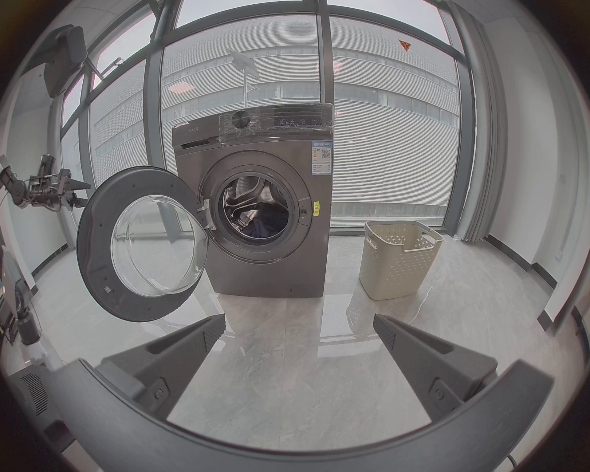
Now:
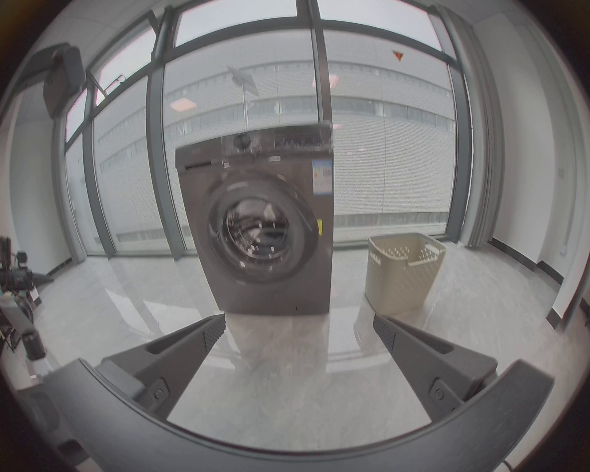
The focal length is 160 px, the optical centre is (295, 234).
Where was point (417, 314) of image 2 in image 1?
[410, 302]
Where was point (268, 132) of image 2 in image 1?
[267, 111]
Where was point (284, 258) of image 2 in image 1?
[280, 240]
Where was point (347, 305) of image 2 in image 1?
[341, 291]
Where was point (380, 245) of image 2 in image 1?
[377, 231]
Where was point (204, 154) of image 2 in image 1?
[202, 133]
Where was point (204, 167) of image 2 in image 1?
[201, 145]
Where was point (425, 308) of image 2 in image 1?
[419, 297]
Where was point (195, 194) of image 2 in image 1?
[192, 172]
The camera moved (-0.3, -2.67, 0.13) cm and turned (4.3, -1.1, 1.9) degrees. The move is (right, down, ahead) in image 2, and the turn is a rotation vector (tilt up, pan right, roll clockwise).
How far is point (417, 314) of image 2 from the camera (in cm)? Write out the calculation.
Match in image 1: (410, 302)
Lens distortion: too large to triangulate
Estimated depth ~ 66.4 cm
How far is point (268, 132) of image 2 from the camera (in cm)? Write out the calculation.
Match in image 1: (267, 111)
Lens distortion: too large to triangulate
Estimated depth ~ 46.0 cm
